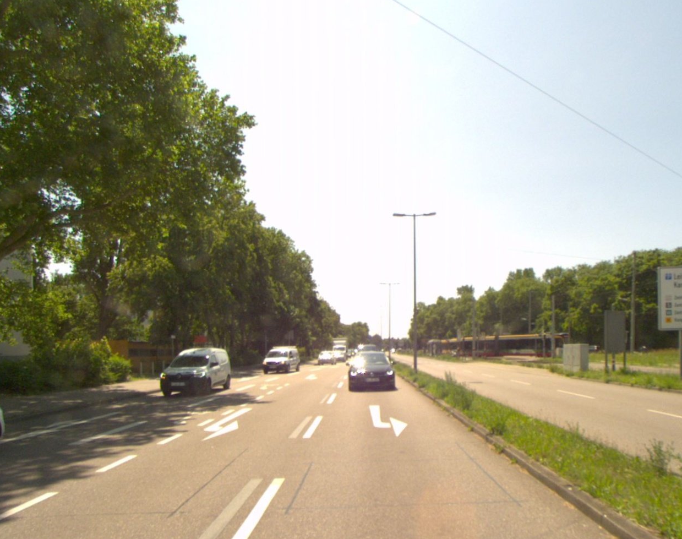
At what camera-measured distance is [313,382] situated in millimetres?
24198

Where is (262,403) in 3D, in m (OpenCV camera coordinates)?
(-2.53, 4.33, 15.93)

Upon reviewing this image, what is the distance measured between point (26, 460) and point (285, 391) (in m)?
12.1

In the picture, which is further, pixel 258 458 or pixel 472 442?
pixel 472 442

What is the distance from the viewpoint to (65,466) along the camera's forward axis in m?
7.70

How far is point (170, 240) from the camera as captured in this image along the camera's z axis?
36170mm

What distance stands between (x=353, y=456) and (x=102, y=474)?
3.65m

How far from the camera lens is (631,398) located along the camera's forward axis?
1518 centimetres

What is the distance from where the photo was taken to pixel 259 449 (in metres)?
8.36

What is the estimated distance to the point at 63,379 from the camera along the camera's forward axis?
20.2m

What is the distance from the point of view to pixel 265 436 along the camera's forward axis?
9.66 meters

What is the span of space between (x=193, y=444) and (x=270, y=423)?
2.56 meters

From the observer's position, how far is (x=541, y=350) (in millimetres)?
67905

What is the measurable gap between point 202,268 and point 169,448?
111 feet

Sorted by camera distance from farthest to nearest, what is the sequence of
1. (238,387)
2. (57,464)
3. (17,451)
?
(238,387) → (17,451) → (57,464)

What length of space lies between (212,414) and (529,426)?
8370 mm

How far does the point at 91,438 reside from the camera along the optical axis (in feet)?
33.7

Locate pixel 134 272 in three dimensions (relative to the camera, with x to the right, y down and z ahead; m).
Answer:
(-15.07, 0.44, 38.27)

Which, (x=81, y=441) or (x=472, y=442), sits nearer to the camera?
(x=472, y=442)

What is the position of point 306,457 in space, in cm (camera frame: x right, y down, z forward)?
(-54, 295, 757)

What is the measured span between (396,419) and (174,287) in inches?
1253

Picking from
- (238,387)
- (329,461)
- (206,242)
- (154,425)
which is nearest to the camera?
(329,461)

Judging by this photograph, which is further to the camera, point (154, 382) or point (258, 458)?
point (154, 382)
